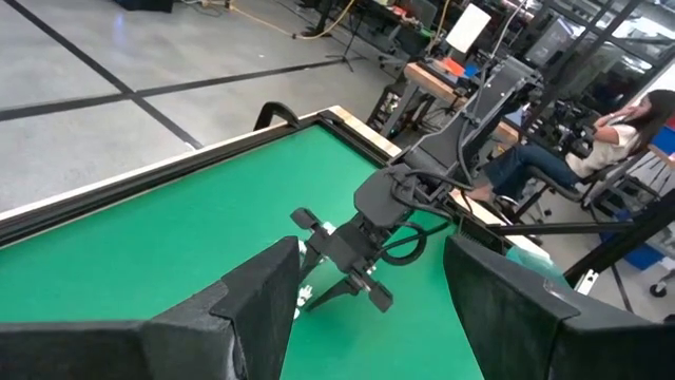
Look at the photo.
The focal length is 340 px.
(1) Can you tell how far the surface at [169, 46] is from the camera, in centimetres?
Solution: 254.3 centimetres
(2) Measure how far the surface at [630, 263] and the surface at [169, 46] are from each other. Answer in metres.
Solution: 4.389 metres
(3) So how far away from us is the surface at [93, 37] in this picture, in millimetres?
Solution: 2204 millimetres
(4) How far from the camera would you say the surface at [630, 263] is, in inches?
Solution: 123.6 inches
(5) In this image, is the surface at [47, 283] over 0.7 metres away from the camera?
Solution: No
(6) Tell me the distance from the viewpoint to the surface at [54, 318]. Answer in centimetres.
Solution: 34.6 centimetres
